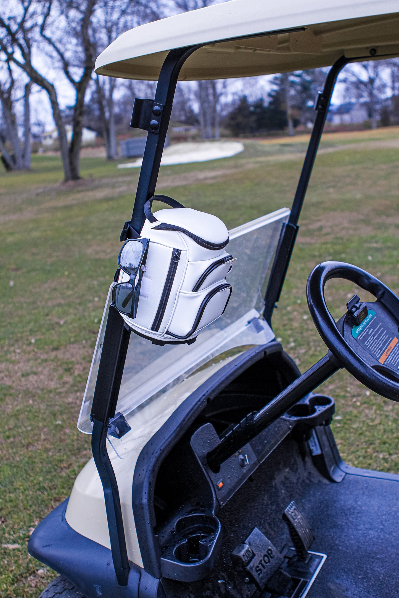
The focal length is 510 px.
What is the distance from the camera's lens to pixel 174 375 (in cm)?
154

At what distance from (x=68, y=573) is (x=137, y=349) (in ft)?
2.01

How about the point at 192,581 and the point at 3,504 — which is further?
the point at 3,504

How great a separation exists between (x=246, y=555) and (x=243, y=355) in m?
0.59

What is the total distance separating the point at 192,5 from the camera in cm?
2139

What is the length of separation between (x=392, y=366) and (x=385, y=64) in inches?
1197

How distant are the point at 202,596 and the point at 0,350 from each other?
12.4 ft

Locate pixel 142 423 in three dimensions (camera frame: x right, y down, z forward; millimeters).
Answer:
(-163, 355, 1465)

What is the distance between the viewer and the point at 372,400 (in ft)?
11.1

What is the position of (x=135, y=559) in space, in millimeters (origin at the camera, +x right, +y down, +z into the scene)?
(-156, 641, 1260)

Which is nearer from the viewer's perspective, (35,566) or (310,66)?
(310,66)

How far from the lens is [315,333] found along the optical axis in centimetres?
445

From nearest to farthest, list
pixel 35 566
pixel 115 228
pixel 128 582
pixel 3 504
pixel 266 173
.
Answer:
pixel 128 582 < pixel 35 566 < pixel 3 504 < pixel 115 228 < pixel 266 173

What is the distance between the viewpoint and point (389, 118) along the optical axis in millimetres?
29156

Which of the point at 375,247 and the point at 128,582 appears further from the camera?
the point at 375,247

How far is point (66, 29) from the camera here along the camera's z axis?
15773 mm

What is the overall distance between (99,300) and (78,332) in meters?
0.95

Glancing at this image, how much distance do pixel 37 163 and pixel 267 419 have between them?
121ft

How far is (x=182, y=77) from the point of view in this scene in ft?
5.37

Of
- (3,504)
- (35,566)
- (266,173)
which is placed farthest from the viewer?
(266,173)

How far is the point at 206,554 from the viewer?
3.98 ft

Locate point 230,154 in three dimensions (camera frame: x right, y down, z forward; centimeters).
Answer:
(120, -553, 1967)

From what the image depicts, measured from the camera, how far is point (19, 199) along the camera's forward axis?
1588 cm
